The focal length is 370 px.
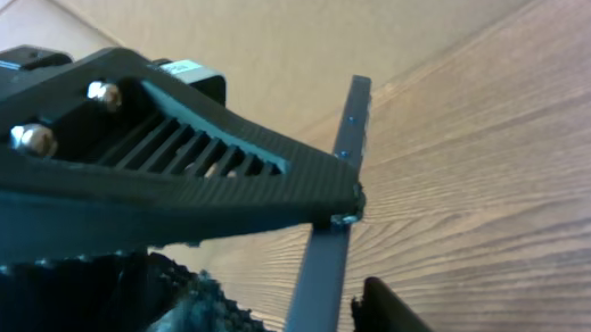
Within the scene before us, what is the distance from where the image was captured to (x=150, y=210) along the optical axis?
6.1 cm

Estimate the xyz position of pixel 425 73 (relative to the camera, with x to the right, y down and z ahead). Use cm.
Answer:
(17.9, -12.8, 50.7)

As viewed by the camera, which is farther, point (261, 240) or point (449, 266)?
point (261, 240)

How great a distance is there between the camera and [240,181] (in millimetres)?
70

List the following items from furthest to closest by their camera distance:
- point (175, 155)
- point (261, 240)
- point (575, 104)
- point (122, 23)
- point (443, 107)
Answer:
point (122, 23), point (261, 240), point (443, 107), point (575, 104), point (175, 155)

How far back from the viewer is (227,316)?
13.4cm

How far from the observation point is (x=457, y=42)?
47.9cm

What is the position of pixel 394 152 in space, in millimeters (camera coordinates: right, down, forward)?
(125, -17, 468)

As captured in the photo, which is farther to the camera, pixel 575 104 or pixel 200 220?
pixel 575 104

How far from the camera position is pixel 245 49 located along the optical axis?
65.3 centimetres

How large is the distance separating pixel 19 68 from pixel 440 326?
0.308 meters

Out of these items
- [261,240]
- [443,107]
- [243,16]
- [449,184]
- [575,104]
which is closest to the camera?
[575,104]

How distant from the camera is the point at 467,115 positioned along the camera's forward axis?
0.388m

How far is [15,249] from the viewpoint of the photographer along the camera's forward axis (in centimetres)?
6.1

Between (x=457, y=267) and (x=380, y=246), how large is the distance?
10.1cm

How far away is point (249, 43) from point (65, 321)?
0.585m

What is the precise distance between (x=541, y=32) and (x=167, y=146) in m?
0.412

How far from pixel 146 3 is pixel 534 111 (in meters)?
0.631

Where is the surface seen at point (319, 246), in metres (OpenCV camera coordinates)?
(0.005, 0.016, 0.075)

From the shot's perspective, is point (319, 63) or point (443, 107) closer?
point (443, 107)

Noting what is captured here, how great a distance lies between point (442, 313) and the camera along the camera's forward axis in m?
0.292

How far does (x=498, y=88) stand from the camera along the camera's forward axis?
0.372 m

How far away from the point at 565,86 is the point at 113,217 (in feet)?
1.189
